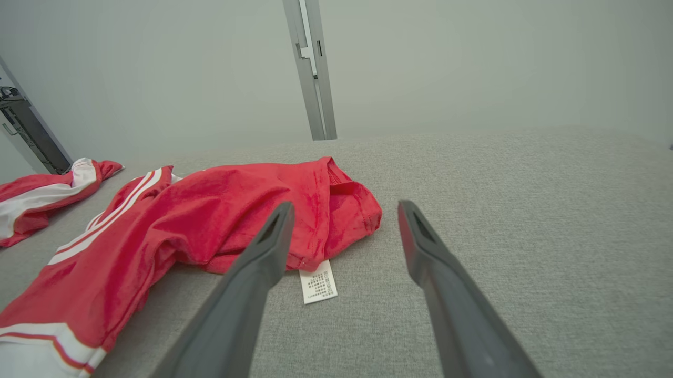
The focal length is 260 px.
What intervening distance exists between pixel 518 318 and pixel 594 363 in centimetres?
4.3

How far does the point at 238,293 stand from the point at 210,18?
2.544 feet

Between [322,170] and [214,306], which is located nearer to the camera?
[214,306]

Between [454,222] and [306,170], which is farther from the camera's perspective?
[306,170]

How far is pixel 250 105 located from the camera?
0.742m

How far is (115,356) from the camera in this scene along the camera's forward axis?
0.185 meters

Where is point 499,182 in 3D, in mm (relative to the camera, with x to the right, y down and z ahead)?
(178, -7, 282)

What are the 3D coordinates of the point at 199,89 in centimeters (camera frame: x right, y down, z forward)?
(-39.0, -28.6, 73.4)

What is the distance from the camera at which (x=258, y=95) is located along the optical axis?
723 mm

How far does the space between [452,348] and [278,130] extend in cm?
77.1

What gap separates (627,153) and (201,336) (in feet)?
1.541

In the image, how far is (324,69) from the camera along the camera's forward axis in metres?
0.666

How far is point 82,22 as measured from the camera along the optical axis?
66.6cm

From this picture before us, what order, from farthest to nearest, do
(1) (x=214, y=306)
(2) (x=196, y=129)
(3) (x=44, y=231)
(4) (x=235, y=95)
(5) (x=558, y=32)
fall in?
(2) (x=196, y=129) → (4) (x=235, y=95) → (5) (x=558, y=32) → (3) (x=44, y=231) → (1) (x=214, y=306)

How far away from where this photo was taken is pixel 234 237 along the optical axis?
22.7cm

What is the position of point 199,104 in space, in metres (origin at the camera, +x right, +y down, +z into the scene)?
(-0.404, -0.252, 0.760)

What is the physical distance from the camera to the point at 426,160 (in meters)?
0.341

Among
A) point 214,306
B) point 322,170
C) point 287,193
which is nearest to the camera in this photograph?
point 214,306

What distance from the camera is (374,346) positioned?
0.168 metres

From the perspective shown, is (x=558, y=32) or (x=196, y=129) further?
(x=196, y=129)

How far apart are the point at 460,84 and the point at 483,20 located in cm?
14.1

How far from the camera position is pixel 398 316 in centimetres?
18.0

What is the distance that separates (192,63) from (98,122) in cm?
44.6
